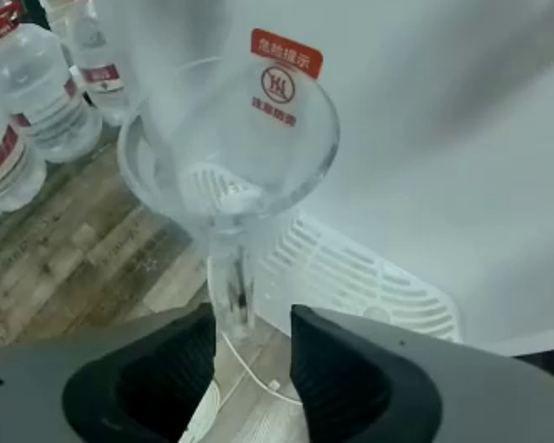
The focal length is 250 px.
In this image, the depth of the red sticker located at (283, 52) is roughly 8.3 centimeters.
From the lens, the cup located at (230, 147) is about 14.4 centimeters away.
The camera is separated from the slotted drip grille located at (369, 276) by 16.1 centimeters.
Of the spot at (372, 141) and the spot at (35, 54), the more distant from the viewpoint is the spot at (35, 54).
